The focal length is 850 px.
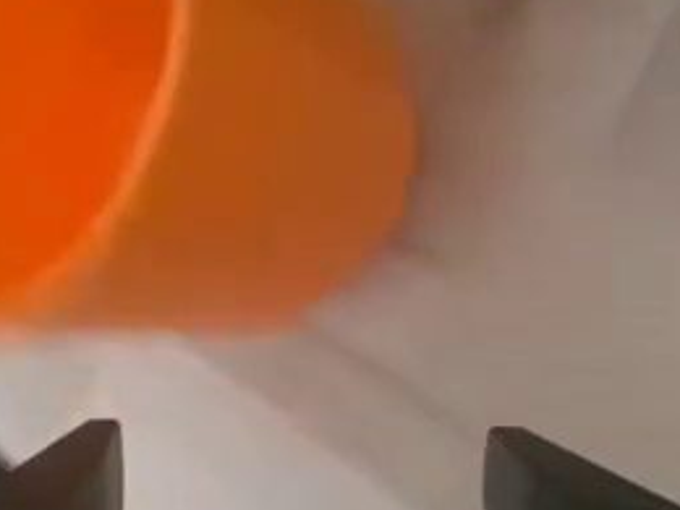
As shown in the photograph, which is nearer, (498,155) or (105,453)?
(105,453)

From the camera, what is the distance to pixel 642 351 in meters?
0.168

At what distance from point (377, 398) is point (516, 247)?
4.5 centimetres

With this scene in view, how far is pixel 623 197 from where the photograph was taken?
16.9 centimetres

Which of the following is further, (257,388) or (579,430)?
(257,388)

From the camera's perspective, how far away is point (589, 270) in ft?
0.563

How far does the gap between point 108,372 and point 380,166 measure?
101 millimetres

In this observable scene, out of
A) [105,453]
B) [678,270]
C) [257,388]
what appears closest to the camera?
[105,453]

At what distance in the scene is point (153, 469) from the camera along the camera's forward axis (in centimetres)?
22.0

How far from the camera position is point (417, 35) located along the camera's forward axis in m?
0.185

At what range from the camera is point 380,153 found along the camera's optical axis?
0.556 ft

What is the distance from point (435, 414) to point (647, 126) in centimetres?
7.1

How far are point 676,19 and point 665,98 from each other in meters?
0.014

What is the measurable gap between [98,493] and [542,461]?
4.6 cm

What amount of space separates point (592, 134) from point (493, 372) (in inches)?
2.01

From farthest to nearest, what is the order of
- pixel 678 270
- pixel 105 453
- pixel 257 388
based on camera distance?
pixel 257 388, pixel 678 270, pixel 105 453

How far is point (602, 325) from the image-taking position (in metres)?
0.171

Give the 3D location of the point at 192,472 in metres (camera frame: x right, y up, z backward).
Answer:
(-0.038, -0.056, -0.214)

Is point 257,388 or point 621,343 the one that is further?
point 257,388

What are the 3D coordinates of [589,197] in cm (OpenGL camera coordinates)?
(4.7, 1.1, -17.1)

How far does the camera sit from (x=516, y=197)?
0.177 m

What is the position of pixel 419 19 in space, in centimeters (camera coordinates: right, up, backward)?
(1.6, 4.9, -18.5)

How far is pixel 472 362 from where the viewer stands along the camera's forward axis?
182 millimetres
